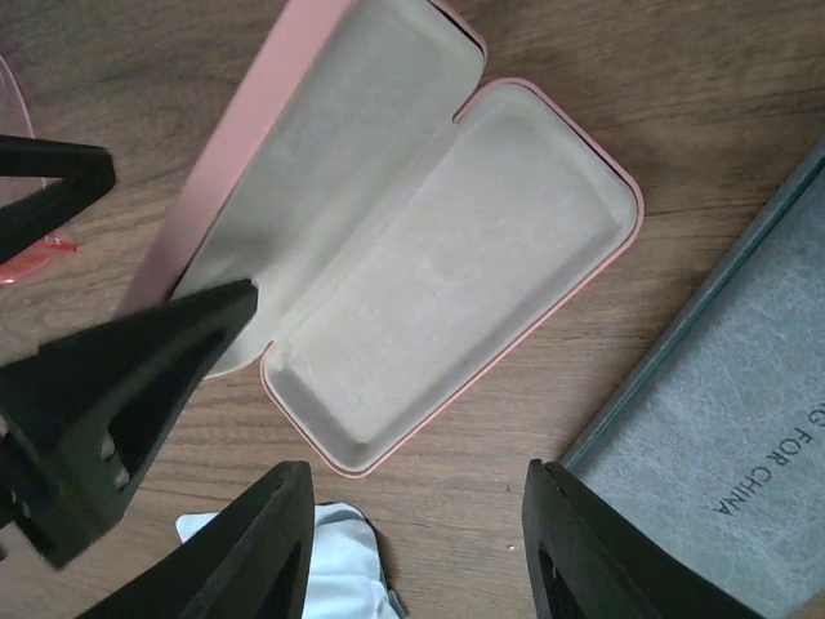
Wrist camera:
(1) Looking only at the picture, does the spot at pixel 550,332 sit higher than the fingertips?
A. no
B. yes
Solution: B.
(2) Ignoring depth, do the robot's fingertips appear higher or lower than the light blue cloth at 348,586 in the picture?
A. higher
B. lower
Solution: A.
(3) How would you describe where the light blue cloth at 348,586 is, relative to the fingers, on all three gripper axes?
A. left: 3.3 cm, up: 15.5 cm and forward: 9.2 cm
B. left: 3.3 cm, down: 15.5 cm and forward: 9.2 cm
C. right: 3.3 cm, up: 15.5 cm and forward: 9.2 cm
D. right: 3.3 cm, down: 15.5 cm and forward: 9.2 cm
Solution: B.
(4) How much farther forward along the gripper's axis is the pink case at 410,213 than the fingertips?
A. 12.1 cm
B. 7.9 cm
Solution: A.
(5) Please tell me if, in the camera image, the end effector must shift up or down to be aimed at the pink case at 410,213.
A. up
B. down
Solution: A.
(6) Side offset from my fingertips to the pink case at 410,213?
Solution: left: 0.3 cm
